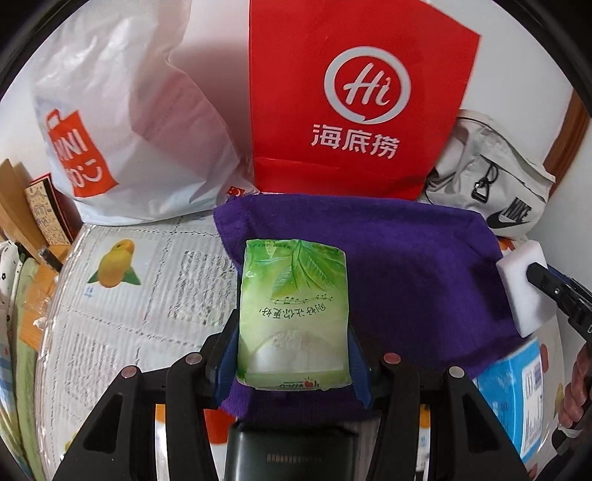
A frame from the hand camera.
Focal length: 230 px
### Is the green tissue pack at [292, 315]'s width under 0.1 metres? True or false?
True.

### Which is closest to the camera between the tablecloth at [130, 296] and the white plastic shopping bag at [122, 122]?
The white plastic shopping bag.

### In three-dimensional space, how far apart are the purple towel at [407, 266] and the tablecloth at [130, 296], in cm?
30.4 centimetres.

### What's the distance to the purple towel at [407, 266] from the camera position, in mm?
235 millimetres.

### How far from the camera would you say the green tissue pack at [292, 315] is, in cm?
10.0 centimetres.

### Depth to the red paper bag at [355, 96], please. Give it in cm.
17.1 centimetres.

